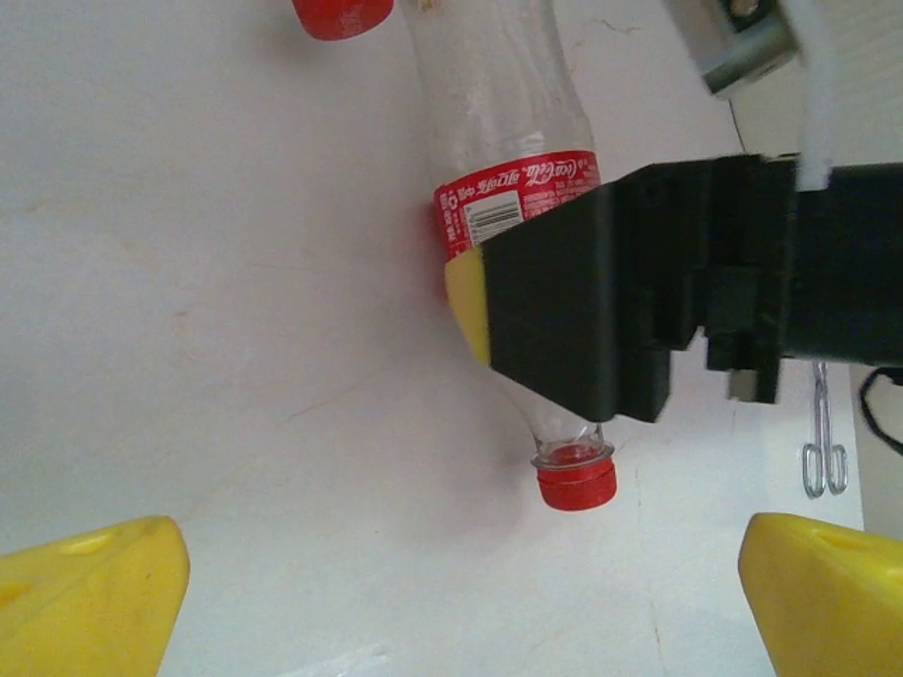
> Determine if the end effector, advanced 5 cm along its pointing direction, would still be short of the red-cap bottle at (x=330, y=20). True or false?
true
> Alignment to the red-cap bottle at (x=330, y=20), two components please: lateral and vertical.
left 3.8 cm / up 8.6 cm
